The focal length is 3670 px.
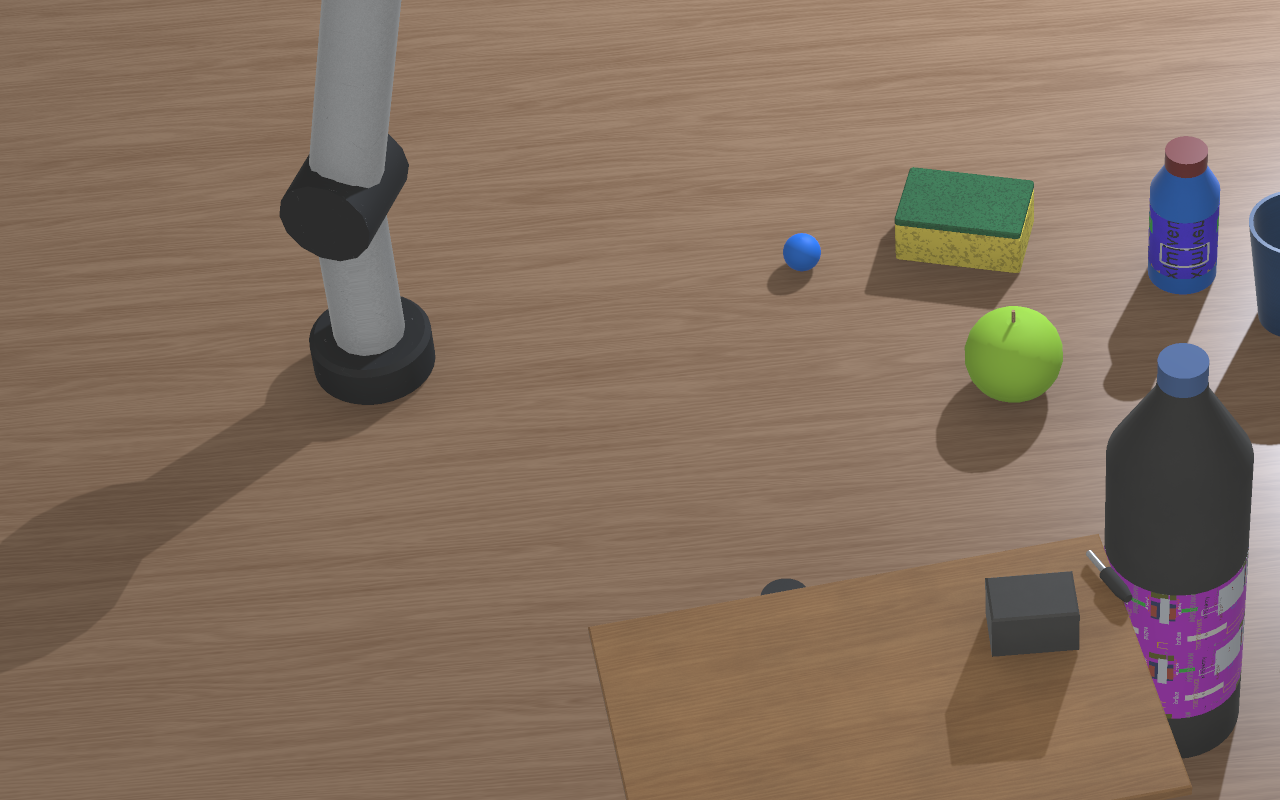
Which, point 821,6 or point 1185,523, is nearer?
point 1185,523

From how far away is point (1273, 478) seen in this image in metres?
2.502

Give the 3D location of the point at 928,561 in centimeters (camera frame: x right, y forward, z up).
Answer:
(19.4, 247.2, -10.9)

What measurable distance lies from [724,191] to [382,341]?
0.312 m

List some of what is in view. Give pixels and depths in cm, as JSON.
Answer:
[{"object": "plug", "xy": [1111, 579], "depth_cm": 202.0}, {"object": "bottle", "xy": [1184, 543], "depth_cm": 219.4}]

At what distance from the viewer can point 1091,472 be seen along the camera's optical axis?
251.9 centimetres

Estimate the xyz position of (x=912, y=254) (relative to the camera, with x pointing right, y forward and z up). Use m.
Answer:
(0.199, 2.676, 0.106)

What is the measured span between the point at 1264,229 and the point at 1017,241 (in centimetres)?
17.8

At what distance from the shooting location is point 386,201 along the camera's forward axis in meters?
2.516

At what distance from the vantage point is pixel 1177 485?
216.8 cm

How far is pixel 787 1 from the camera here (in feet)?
9.543

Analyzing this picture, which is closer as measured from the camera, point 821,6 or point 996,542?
point 996,542

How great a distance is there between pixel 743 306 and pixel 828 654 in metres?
0.688

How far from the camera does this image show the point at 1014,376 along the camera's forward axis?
253.1cm

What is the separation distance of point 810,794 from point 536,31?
110.2cm

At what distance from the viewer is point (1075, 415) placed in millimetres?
2559

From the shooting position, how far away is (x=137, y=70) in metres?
2.909

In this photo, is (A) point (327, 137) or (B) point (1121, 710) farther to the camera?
(A) point (327, 137)
